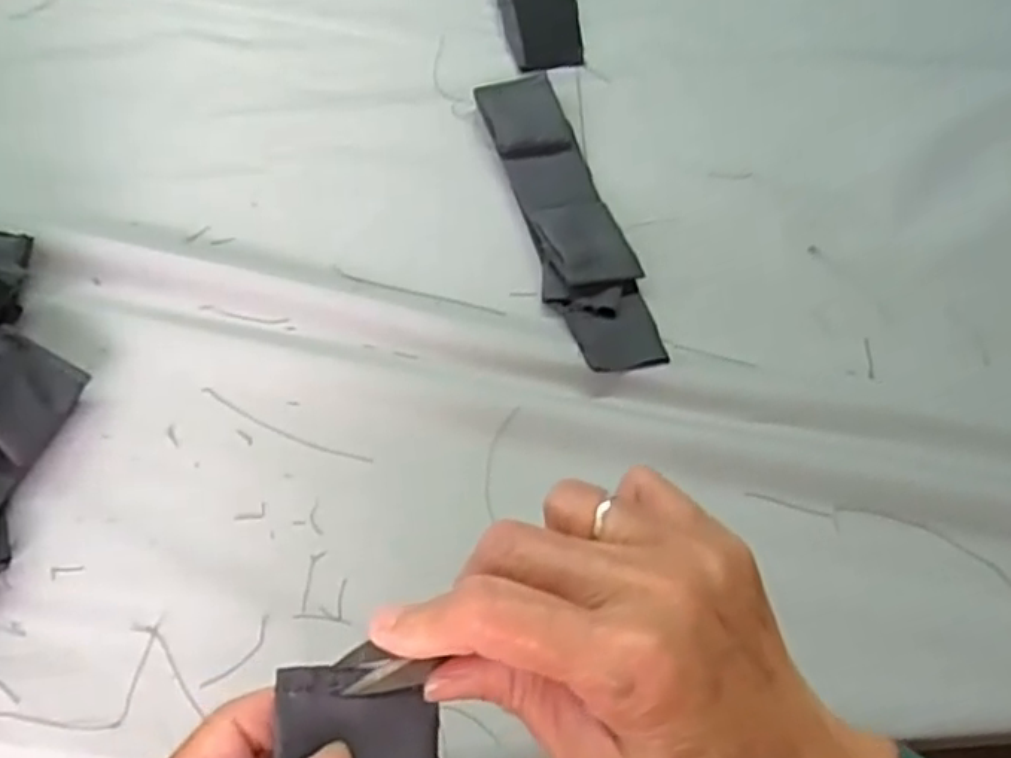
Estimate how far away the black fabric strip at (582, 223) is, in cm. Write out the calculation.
Opposite edges: (521, 78), (623, 372)
Real size ~ 16.8 cm
Apparent size = sqrt((623 - 521)**2 + (372 - 78)**2) = 311 px
Focal length ~ 890 px
Distance = focal length * real size / apparent size = 890 * 16.8 / 311 = 48.1 cm
